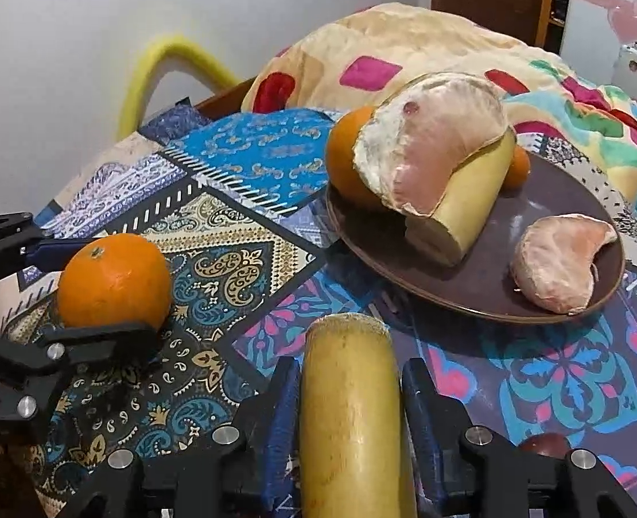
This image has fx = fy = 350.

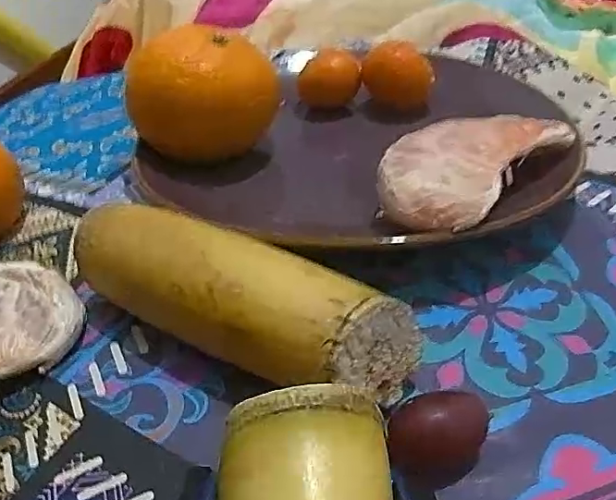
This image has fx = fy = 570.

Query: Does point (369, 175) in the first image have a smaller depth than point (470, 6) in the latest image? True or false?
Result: True
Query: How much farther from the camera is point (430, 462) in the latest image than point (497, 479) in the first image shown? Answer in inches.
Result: 2.9 inches
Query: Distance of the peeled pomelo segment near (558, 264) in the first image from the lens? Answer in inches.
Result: About 5.5 inches
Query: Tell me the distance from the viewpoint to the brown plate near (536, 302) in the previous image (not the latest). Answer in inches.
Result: About 5.4 inches
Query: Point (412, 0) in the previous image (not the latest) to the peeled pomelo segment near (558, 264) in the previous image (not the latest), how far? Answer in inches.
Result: About 106.6 inches
